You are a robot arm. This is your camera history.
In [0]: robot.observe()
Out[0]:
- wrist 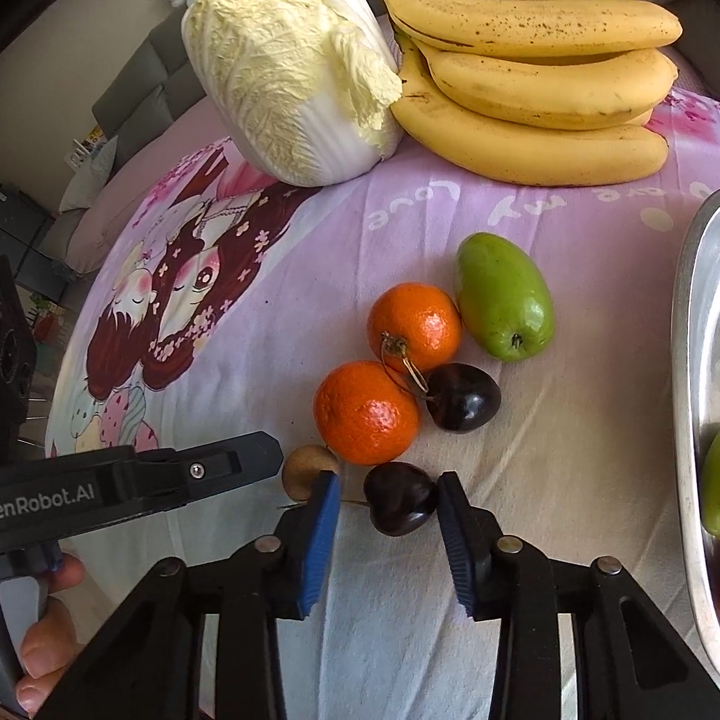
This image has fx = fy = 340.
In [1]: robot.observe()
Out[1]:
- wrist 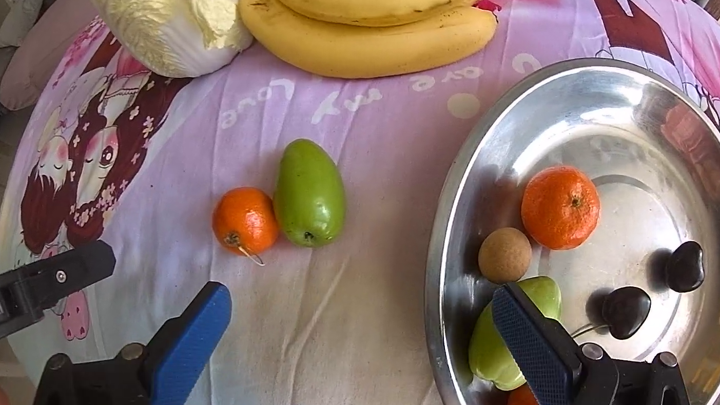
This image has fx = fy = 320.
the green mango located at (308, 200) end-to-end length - 2.2 in.
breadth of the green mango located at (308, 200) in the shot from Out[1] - 1.4 in.
